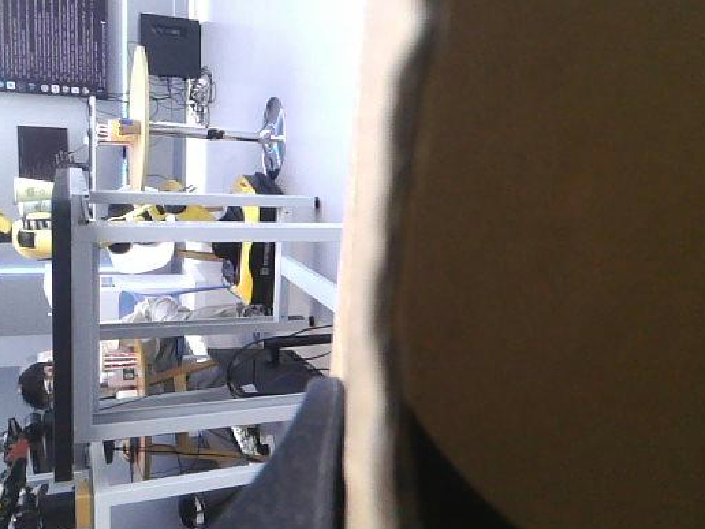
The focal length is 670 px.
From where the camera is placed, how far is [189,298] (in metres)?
4.693

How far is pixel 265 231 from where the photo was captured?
235.4cm

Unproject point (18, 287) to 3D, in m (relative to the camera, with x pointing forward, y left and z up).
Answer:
(5.115, 2.515, -0.174)

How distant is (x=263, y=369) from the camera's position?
3234 mm

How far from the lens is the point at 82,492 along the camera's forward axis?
94.41 inches

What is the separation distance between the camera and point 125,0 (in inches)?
195.72

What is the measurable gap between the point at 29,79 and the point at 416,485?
18.138ft

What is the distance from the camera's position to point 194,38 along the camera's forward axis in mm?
5015

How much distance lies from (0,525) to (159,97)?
349.4cm

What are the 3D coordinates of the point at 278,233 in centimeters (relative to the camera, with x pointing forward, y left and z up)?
(237.5, 26.3, 11.1)

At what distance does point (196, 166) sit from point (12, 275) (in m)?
1.578

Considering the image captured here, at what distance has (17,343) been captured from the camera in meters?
5.104

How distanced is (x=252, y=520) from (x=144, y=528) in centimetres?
340.5

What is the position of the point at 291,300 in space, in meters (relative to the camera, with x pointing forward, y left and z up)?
(3.653, 0.329, -0.192)

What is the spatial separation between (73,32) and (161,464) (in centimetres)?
313.5

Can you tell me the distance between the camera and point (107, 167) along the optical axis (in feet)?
15.038

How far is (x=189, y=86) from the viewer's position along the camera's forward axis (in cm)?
508.4
